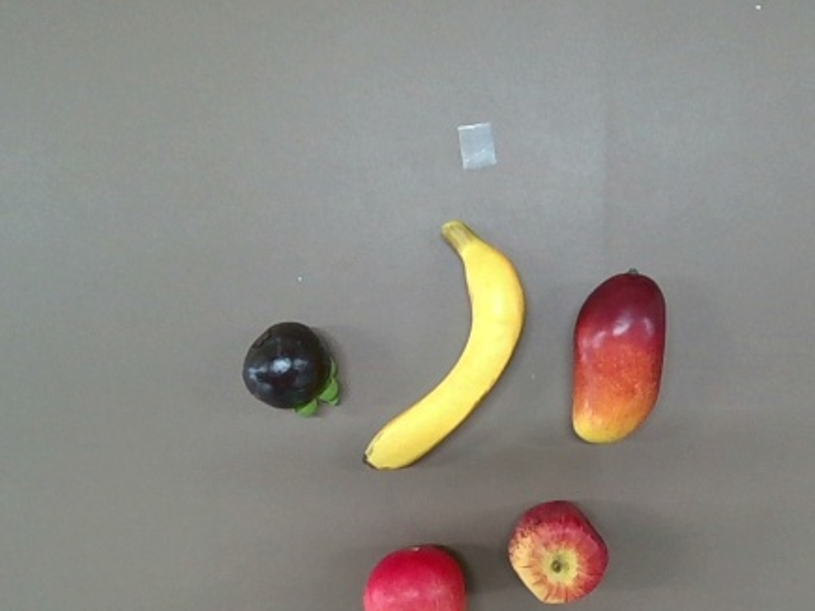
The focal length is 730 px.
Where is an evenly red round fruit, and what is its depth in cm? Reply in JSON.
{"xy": [416, 600], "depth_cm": 51.9}
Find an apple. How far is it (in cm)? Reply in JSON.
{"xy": [557, 550], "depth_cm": 50.9}
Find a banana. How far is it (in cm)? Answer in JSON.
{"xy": [424, 426], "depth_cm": 52.4}
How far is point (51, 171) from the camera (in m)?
0.535
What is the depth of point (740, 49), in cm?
50.1
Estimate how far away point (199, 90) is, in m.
0.520
